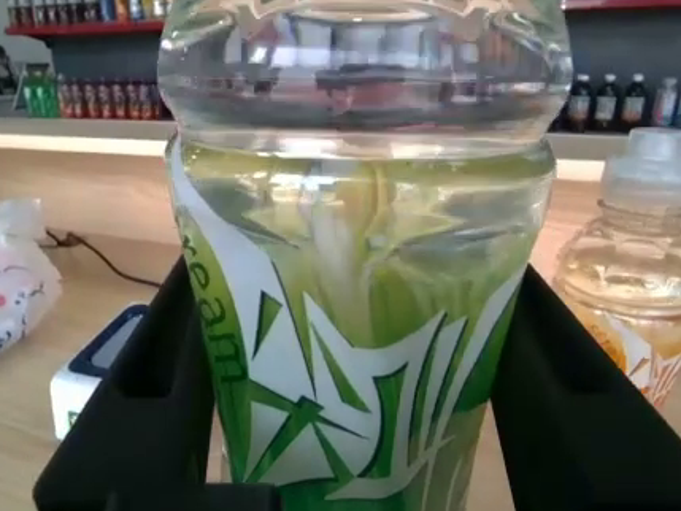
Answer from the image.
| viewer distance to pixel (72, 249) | 74.1 centimeters |
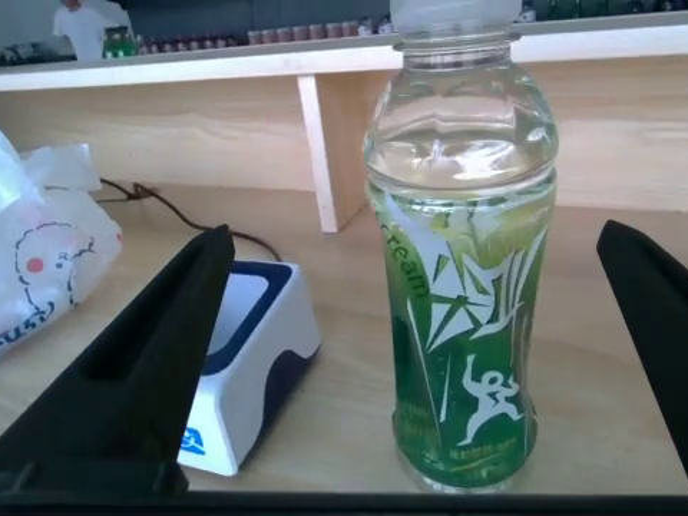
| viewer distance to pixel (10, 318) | 38.8 centimeters |
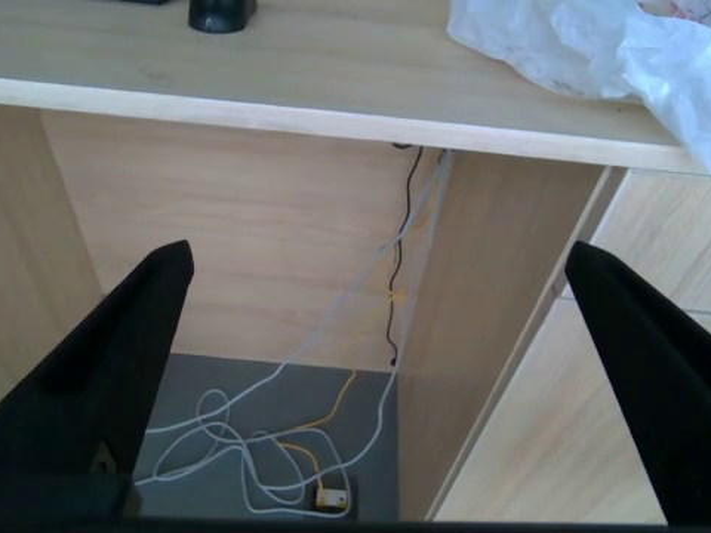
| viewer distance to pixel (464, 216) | 76.5 centimeters |
